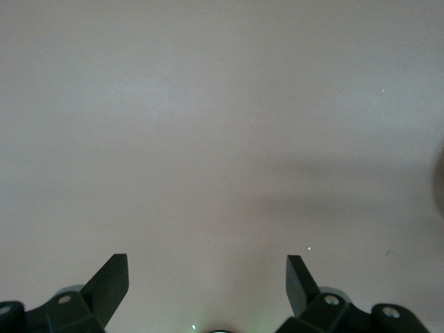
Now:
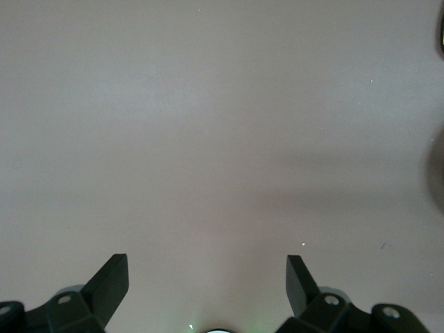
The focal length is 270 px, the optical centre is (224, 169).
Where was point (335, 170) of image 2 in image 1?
[343, 176]
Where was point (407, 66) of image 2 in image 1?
[418, 77]
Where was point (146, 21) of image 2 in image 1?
[164, 22]
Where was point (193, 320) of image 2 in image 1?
[196, 321]
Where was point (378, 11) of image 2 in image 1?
[392, 22]
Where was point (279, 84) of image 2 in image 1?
[292, 90]
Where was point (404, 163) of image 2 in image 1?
[412, 172]
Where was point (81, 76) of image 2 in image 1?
[96, 73]
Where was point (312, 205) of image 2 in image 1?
[319, 209]
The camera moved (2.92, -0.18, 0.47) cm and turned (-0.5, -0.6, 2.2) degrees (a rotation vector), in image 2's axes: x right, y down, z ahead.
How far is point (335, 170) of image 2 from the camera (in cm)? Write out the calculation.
Same point in image 1: (343, 176)
Lens distortion: small
Corrected for the turn = (343, 176) rotated by (0.5, 0.6, -2.2) degrees = (347, 169)
Parallax in x = 347 - 335 = 12 px
Pixels from centre = 347 - 224 = 123 px
Depth = (focal length * move right - pixels from centre * move ahead) / parallax = (270 * 2.92 - 123 * 0.47) / 12 = (788.4 - 57.81) / 12 = 730.59 / 12 = 60.9 cm
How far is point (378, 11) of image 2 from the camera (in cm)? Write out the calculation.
Same point in image 1: (392, 22)
Lens distortion: small
Corrected for the turn = (392, 22) rotated by (0.5, 0.6, -2.2) degrees = (391, 11)
Parallax in x = 391 - 378 = 13 px
Pixels from centre = 391 - 224 = 167 px
Depth = (focal length * move right - pixels from centre * move ahead) / parallax = (270 * 2.92 - 167 * 0.47) / 13 = (788.4 - 78.49) / 13 = 709.91 / 13 = 54.6 cm
